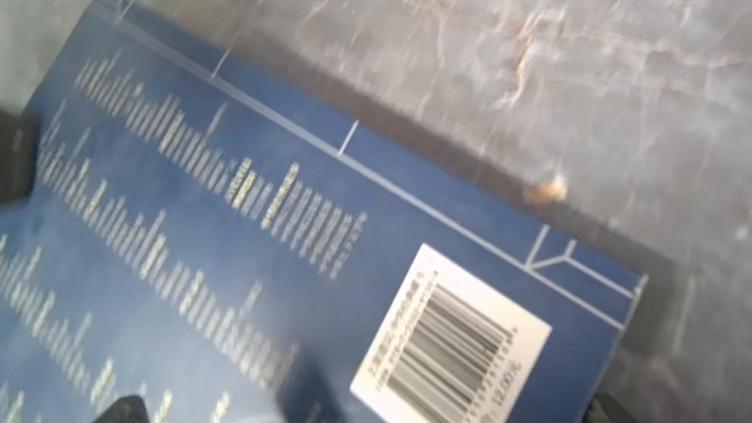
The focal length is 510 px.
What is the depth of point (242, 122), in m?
0.137
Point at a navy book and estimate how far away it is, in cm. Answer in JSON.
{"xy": [359, 336], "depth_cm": 11.0}
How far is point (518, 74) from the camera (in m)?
0.117
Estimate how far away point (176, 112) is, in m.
0.148
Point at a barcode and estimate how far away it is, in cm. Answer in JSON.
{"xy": [455, 342], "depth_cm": 10.2}
